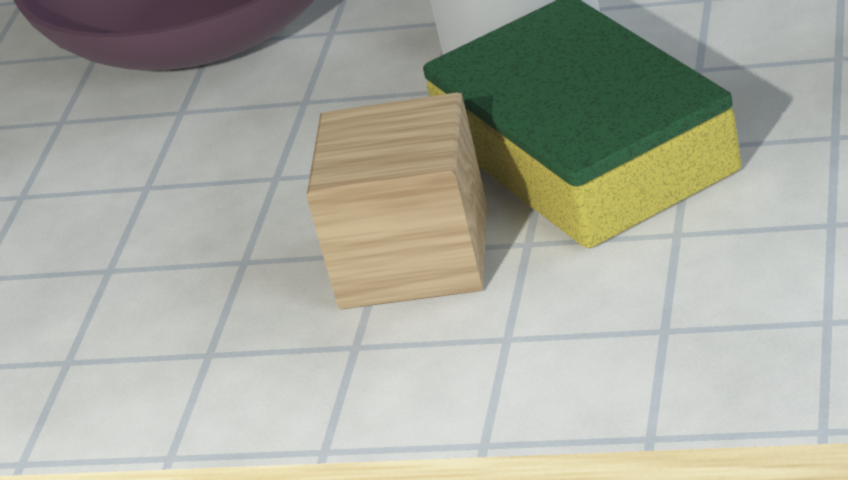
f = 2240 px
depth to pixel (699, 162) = 80.4 centimeters
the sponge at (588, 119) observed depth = 80.4 centimeters
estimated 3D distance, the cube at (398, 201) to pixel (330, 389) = 6.8 centimeters
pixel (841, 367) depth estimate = 71.9 centimeters
